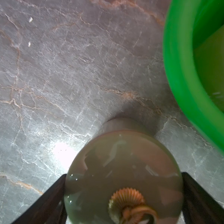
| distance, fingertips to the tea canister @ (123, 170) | 2.6 cm. |
